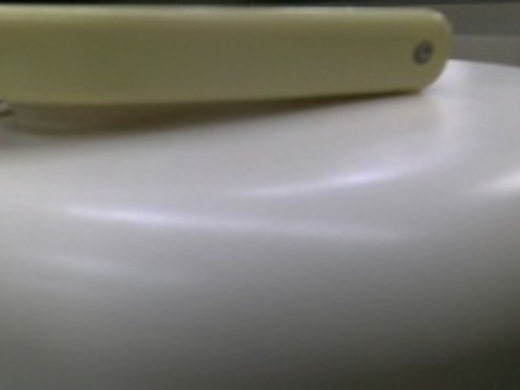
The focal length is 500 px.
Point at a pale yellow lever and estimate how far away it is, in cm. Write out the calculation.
Pixel: (176, 51)
Endpoints: (161, 104), (164, 6)
Size in the image = √((164 - 161)² + (104 - 6)²) = 98 px
True size ≈ 1.1 cm
Depth = focal length · true size / size in the image = 500 · 1.1 / 98 = 5.6 cm
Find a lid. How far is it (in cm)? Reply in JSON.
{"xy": [290, 290], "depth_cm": 4.5}
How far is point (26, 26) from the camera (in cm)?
5.4
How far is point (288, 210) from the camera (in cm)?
4.9
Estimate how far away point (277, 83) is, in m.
0.06
